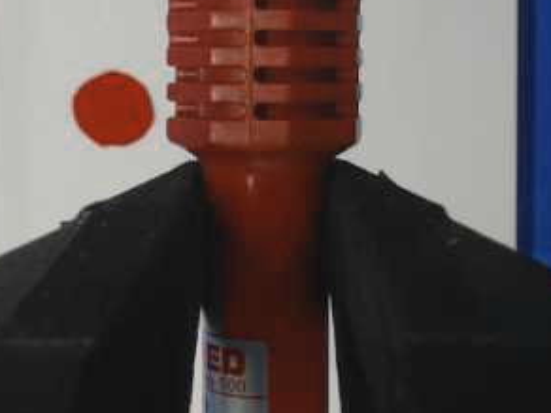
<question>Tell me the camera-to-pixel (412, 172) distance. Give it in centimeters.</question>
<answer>I'd estimate 33.5 cm.</answer>
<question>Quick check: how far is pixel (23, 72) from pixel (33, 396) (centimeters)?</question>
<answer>Roughly 23.5 cm.</answer>
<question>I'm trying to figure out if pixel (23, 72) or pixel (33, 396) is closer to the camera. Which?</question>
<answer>It's pixel (33, 396).</answer>
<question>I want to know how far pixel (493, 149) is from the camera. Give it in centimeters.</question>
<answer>Pixel (493, 149) sits about 33.9 cm away.</answer>
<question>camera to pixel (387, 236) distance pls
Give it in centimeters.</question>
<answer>The depth is 11.3 cm.</answer>
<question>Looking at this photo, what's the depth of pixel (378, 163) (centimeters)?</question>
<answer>About 33.2 cm from the camera.</answer>
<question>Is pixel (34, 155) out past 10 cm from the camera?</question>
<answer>yes</answer>
